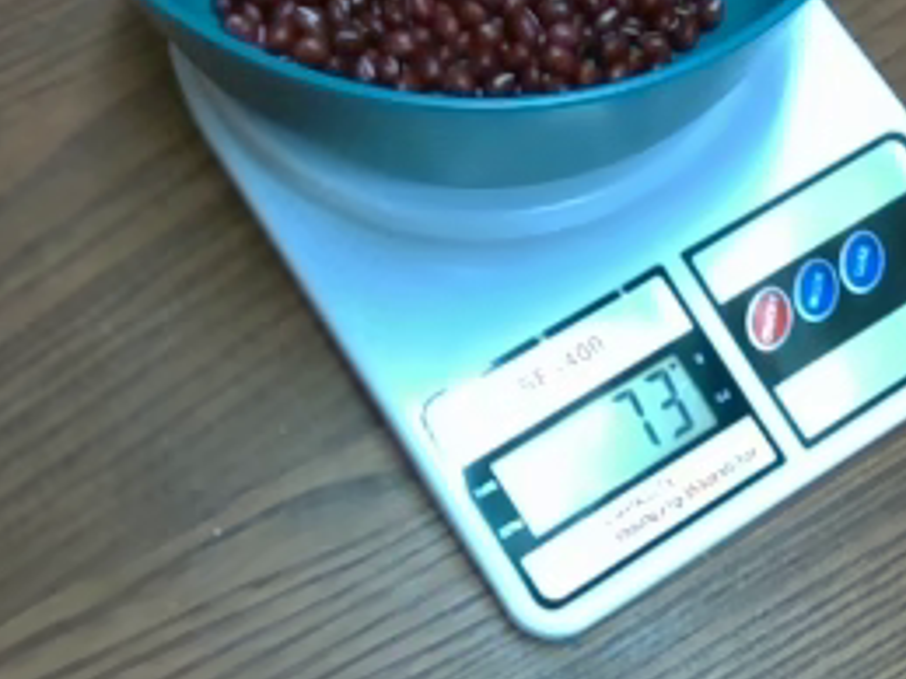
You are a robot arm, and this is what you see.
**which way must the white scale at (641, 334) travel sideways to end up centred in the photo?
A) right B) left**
B) left

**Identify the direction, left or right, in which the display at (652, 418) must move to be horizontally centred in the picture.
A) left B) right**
A) left

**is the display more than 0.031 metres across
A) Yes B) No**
B) No

